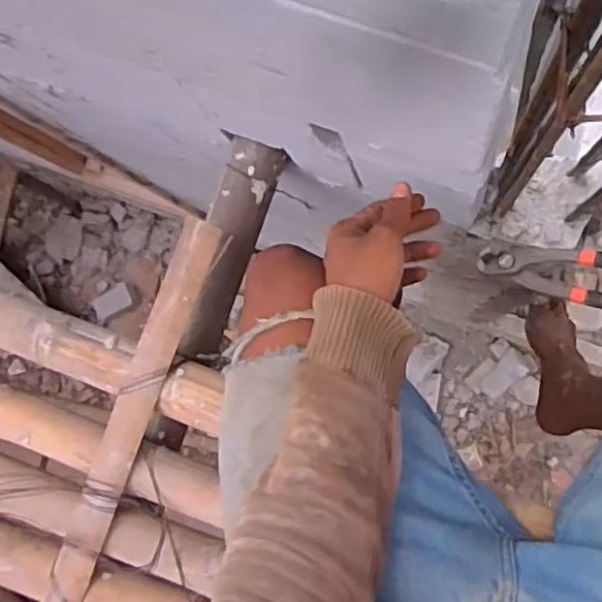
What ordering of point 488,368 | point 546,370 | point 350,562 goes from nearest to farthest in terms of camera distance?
point 350,562 < point 546,370 < point 488,368

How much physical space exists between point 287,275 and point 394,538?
232 millimetres

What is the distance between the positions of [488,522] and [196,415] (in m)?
0.282

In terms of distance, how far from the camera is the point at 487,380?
2.570m

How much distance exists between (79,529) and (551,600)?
434 mm

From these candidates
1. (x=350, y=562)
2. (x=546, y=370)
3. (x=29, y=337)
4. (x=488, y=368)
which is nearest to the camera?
(x=350, y=562)

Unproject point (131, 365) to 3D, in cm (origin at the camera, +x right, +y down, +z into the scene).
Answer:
(-16.1, 6.4, 62.7)

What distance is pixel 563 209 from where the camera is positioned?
0.650m

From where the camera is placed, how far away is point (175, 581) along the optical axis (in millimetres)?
603

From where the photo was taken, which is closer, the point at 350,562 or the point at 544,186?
the point at 350,562

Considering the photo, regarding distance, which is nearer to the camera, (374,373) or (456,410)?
(374,373)

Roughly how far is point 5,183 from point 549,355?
2.344 metres

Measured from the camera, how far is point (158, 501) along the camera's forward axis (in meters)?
0.609

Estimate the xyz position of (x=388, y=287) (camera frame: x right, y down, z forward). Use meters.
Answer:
(0.065, -0.009, 0.473)

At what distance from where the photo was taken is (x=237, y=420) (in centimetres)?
52.1

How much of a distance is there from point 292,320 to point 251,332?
3.6 cm

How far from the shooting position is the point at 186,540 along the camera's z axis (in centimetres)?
61.1

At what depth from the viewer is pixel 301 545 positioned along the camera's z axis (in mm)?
405

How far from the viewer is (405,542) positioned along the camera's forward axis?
0.463m

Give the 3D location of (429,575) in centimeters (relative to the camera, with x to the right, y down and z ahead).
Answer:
(9.4, 20.1, 45.1)

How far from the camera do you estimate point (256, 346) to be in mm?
539

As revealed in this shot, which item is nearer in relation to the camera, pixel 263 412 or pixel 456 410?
pixel 263 412

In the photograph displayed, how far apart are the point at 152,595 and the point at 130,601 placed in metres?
0.023
